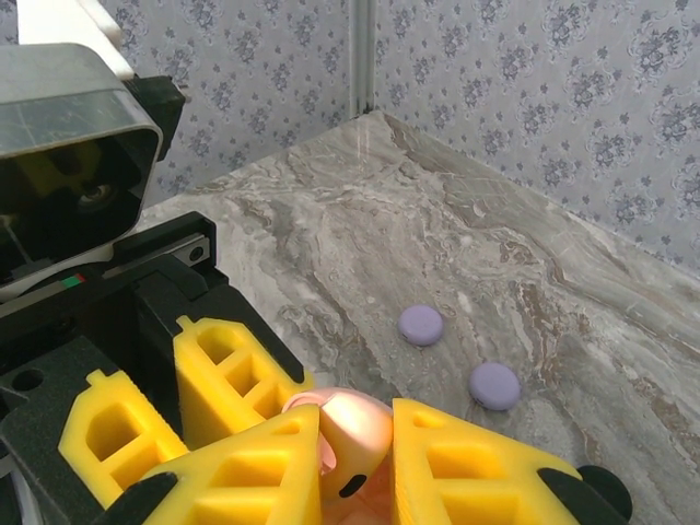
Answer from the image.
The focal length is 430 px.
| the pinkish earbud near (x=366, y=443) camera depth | 8.2 cm |
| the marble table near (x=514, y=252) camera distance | 58.1 cm |
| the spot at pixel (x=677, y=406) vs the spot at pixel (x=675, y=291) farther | the spot at pixel (x=675, y=291) |
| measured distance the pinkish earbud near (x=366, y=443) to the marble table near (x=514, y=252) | 54.8 cm |
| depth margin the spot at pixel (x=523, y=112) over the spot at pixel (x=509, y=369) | 21.0 cm |
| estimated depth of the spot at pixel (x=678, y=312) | 50.8 cm |
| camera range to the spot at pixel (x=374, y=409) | 8.6 cm |
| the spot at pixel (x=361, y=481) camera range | 8.6 cm |
